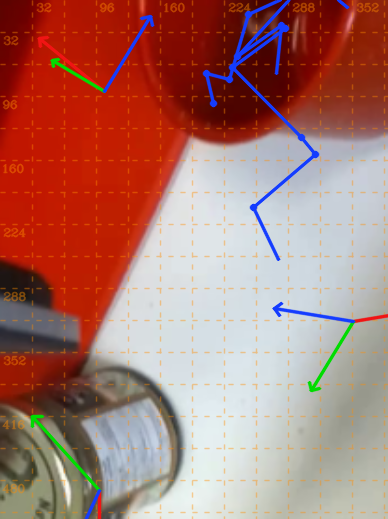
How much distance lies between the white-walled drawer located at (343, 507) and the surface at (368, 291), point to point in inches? Approximately 3.7 inches.
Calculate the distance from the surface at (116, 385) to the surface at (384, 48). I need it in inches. Approximately 7.7 inches.
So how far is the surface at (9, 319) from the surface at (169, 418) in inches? Approximately 10.8 inches.
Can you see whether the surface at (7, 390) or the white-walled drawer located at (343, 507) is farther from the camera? The surface at (7, 390).
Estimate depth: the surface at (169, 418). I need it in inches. Approximately 15.5 inches.
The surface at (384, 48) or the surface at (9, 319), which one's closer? The surface at (9, 319).
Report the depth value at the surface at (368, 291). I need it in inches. Approximately 13.6 inches.
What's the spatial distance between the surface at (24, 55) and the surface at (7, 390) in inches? Approximately 6.7 inches.
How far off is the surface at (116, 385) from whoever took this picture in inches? Approximately 15.4 inches.
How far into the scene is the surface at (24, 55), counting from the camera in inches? Approximately 16.7 inches.
